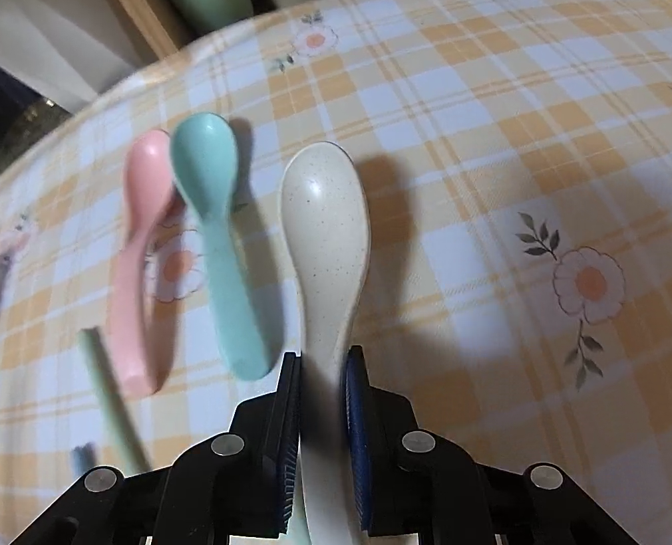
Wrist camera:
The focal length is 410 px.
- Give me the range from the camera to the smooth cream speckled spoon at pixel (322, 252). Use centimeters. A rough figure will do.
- 13 centimetres.
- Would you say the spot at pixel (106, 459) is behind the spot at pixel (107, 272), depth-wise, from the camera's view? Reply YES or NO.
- NO.
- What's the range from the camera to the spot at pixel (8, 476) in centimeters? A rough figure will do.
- 15 centimetres.
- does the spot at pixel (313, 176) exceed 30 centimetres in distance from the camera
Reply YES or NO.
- NO.
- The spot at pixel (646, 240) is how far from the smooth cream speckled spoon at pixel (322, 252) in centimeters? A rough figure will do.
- 13 centimetres.
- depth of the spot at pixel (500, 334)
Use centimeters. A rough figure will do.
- 13 centimetres.
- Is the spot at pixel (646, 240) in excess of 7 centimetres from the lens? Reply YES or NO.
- YES.
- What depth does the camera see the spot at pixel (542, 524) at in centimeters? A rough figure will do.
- 5 centimetres.
